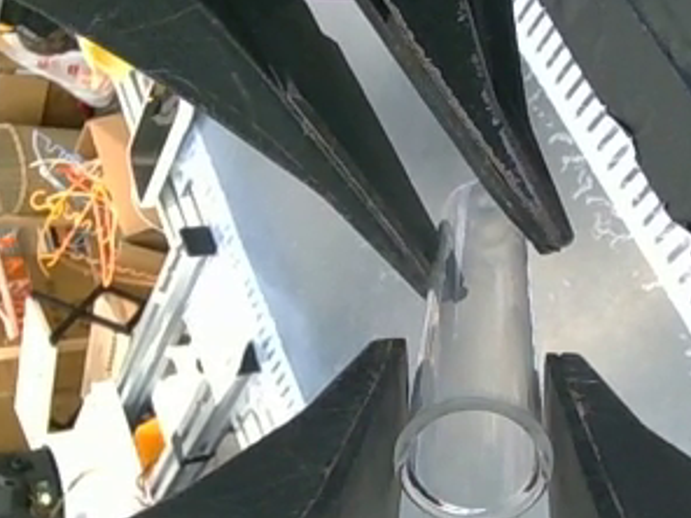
### Which is more close to camera, pixel column 334, row 33 or pixel column 596, row 505?
pixel column 596, row 505

### Say the depth of pixel column 610, row 486. Roughly is fine.
around 8 cm

### Give the depth of pixel column 148, row 180 relative to the camera. Roughly is fine.
around 92 cm

